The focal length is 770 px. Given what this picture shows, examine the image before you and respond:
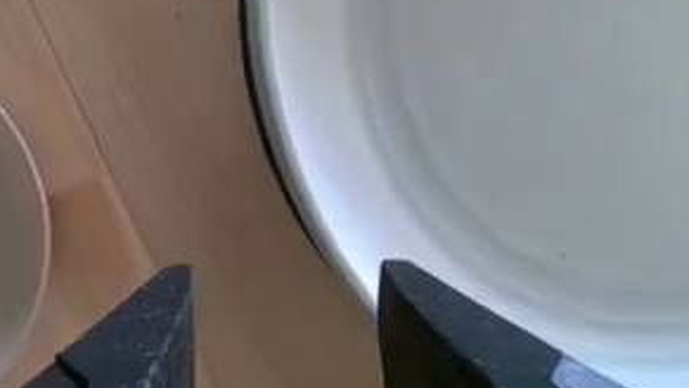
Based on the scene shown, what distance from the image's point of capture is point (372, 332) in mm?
213

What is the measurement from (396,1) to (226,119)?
0.175 feet

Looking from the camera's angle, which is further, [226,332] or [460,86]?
[226,332]

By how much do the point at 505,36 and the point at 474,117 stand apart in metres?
0.020

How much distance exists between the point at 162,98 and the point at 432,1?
7.0 centimetres

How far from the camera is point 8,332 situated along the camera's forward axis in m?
0.328

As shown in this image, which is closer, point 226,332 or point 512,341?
point 512,341

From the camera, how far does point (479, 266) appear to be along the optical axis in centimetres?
18.3

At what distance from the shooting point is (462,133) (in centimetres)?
18.2

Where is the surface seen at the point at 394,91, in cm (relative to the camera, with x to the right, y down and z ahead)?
(1.0, -2.3, 17.4)

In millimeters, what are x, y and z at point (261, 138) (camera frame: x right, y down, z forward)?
(-22, -15, 199)

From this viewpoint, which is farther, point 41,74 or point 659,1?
point 41,74

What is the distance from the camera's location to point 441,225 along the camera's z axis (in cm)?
17.9

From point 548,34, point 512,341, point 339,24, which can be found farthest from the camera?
point 548,34

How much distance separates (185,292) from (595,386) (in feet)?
0.153

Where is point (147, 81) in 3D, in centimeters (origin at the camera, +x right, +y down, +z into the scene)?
(-5.0, -2.9, 19.1)

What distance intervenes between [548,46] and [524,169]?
0.095 feet

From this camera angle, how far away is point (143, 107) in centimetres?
19.2

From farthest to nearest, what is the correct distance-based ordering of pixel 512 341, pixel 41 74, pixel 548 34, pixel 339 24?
pixel 41 74
pixel 548 34
pixel 339 24
pixel 512 341

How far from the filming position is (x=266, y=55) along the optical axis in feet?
0.474

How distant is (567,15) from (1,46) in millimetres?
235

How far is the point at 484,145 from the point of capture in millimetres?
183

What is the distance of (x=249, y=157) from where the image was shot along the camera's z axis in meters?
0.199
